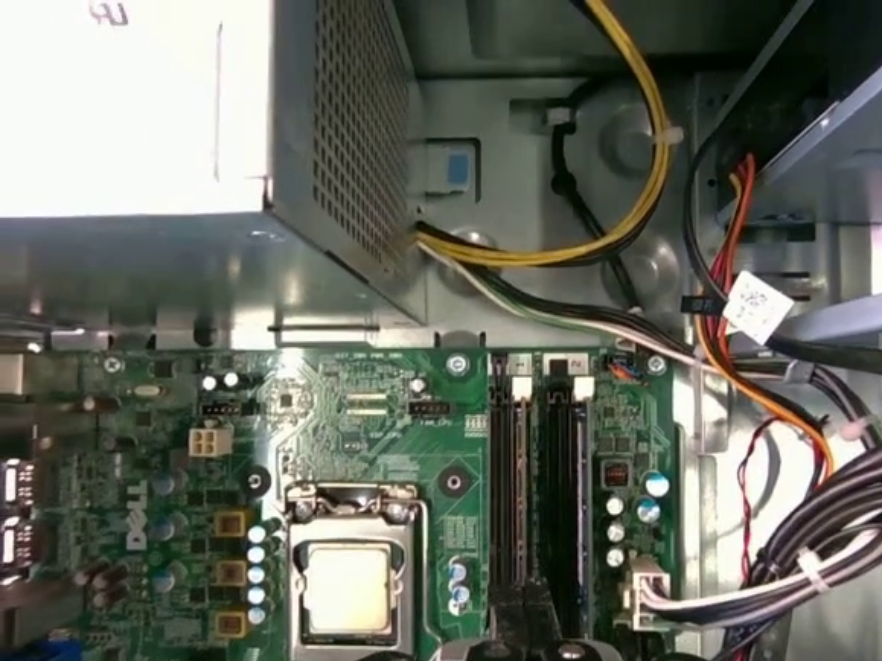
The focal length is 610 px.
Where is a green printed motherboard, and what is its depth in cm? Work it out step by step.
Pixel: (262, 518)
Opposite edges: (47, 542), (674, 531)
Span in the image = sqrt((674 - 47)**2 + (542 - 531)**2) = 627 px
Actual span ~ 23.4 cm
Depth = focal length * actual span / span in the image = 610 * 23.4 / 627 = 22.8 cm
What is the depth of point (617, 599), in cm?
21.0
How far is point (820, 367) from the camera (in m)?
0.188
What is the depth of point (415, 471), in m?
0.223
